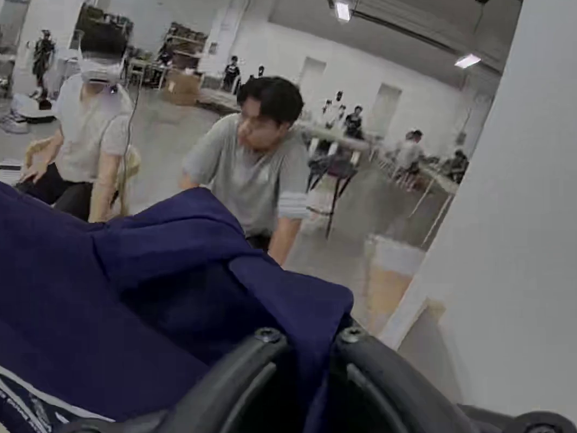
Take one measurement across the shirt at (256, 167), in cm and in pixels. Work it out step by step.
True size ~ 50.6 cm
Endpoints: (214, 124), (305, 216)
Size in pixels = sqrt((305 - 214)**2 + (216 - 124)**2) = 129 px
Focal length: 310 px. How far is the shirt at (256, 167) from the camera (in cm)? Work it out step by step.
Depth = focal length * true size / size in pixels = 310 * 50.6 / 129 = 121.6 cm
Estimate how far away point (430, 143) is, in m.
7.60
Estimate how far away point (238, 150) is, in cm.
115.3
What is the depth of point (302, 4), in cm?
722.2
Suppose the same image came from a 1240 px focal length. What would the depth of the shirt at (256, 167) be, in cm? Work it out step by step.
Depth = focal length * true size / size in pixels = 1240 * 50.6 / 129 = 486.4 cm
